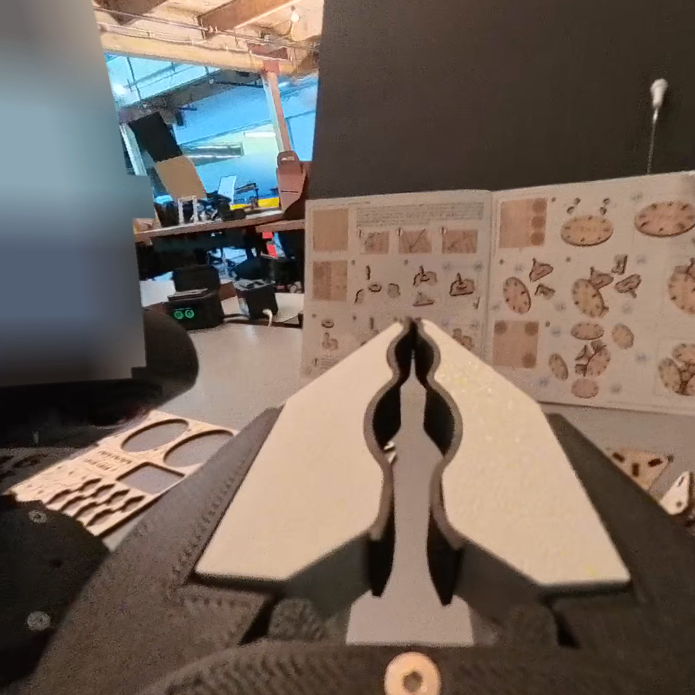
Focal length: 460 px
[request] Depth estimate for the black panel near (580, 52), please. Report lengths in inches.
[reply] 13.9
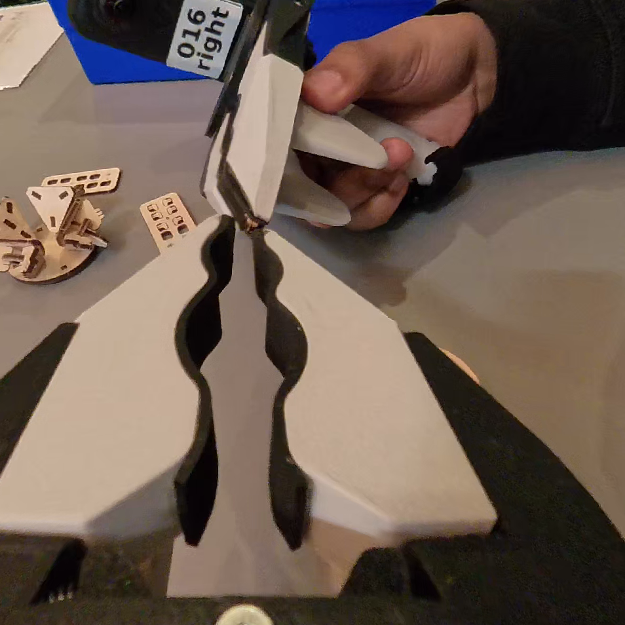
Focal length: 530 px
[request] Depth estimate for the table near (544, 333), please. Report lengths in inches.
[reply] 9.5
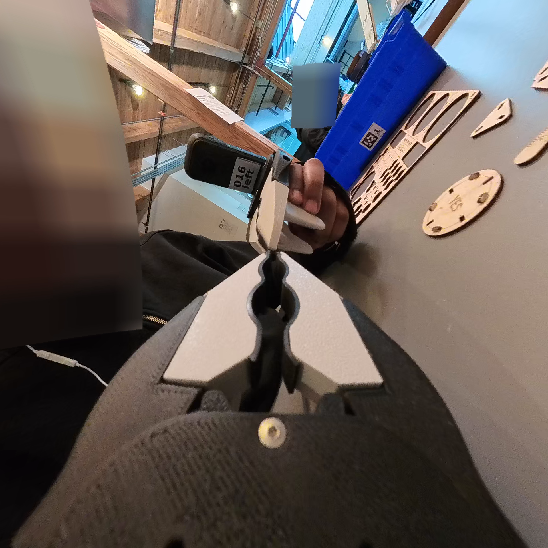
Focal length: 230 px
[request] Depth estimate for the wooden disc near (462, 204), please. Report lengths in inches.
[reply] 6.3
